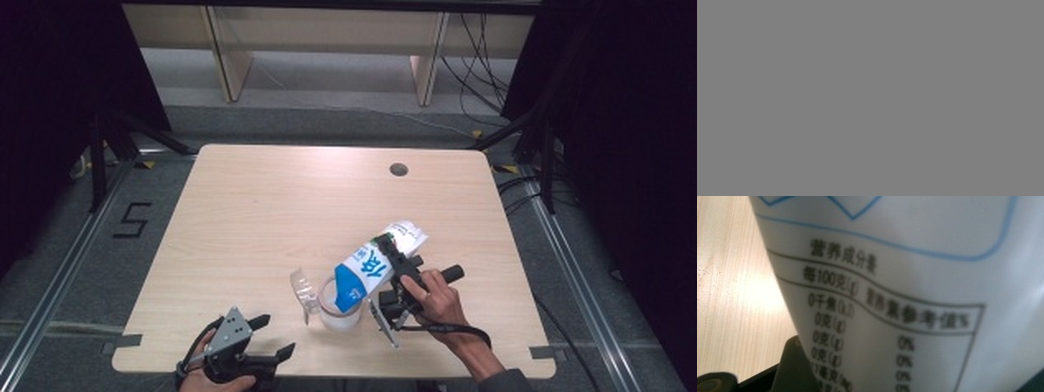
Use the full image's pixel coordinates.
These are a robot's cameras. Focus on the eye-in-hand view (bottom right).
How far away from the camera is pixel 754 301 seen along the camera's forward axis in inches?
10.16

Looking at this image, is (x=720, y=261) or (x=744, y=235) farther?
(x=744, y=235)

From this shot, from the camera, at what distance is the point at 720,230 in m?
0.190

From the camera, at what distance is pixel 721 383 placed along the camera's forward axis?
0.222ft

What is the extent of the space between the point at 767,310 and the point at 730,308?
0.076m

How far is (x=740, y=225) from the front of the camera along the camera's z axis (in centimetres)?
21.7

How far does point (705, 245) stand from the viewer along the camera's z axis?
0.175m

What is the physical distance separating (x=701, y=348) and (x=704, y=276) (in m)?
0.057

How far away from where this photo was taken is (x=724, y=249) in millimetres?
198

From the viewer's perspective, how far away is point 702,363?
185 millimetres

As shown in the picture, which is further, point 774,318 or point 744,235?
point 774,318

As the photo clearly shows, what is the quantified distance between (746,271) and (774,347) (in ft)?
0.443

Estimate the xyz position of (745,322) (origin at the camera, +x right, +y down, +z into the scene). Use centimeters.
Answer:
(-13.1, 3.0, 24.1)

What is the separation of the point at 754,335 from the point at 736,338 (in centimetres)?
3.5

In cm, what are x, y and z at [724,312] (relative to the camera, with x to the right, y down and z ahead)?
(-13.1, 1.7, 20.7)

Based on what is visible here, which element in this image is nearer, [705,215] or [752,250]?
[705,215]

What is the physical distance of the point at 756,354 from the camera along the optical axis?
275 mm
